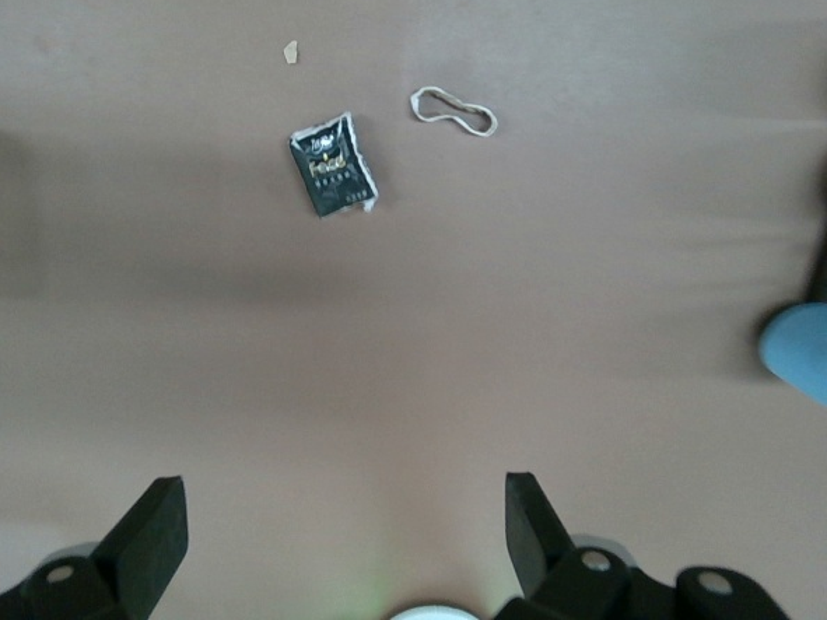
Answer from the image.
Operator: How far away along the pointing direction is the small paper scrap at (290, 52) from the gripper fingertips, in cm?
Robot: 30.4 cm.
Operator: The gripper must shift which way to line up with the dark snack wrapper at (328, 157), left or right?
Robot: Left.
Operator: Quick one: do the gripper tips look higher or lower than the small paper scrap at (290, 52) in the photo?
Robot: Lower.
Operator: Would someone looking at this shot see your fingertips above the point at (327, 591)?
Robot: Yes.
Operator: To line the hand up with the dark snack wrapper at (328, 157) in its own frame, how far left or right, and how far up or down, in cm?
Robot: 3.0 cm left and 13.1 cm up.
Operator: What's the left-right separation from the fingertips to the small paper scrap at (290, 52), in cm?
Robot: 6.2 cm left.
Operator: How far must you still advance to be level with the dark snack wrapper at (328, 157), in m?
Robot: 0.287 m.
